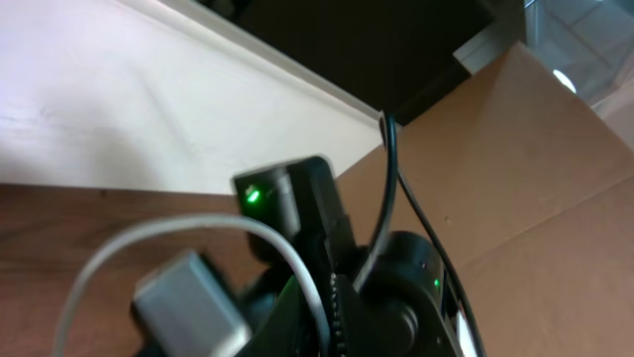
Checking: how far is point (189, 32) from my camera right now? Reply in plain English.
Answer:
Roughly 416 millimetres.
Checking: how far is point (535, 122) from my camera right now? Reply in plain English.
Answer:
Roughly 788 millimetres.
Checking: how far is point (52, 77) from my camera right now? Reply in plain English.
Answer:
Roughly 384 millimetres.
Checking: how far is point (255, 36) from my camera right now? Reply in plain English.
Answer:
Roughly 519 millimetres.
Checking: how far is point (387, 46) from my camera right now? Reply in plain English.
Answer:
Roughly 710 millimetres.
